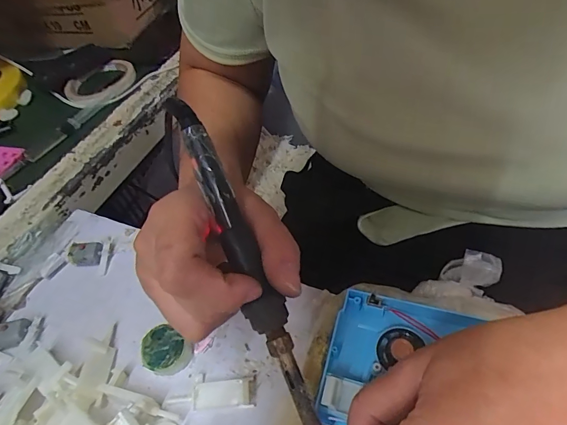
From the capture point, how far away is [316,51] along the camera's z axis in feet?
0.805

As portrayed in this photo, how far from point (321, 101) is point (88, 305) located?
24.5 cm

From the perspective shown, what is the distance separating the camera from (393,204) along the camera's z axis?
1.154ft

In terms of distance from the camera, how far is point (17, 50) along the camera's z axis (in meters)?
0.572

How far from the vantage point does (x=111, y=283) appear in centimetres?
32.6

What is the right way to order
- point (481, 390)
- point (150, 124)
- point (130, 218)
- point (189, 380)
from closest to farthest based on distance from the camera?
point (481, 390), point (189, 380), point (150, 124), point (130, 218)

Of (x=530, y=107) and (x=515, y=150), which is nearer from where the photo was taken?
(x=530, y=107)

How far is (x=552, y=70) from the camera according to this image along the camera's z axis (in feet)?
0.581

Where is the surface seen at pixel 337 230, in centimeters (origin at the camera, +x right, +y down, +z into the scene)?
(5.7, 1.9, 40.3)

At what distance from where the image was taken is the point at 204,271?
165 mm

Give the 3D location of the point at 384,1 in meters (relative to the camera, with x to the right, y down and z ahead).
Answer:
(0.053, -0.111, 0.201)

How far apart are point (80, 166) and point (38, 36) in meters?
0.337

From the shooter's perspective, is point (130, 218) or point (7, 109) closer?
point (7, 109)

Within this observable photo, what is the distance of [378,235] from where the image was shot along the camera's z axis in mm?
360

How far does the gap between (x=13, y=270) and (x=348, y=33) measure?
33.6 cm

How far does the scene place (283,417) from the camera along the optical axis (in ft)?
0.682

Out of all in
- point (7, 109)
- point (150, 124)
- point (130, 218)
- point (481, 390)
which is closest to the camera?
point (481, 390)

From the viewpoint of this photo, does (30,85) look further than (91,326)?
Yes

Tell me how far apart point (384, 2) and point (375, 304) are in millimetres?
171

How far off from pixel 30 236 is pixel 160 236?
10.01 inches

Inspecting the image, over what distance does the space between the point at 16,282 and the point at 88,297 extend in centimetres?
7.3

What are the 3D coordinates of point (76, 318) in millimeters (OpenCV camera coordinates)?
(-167, 85, 308)

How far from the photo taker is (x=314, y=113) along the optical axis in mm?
275
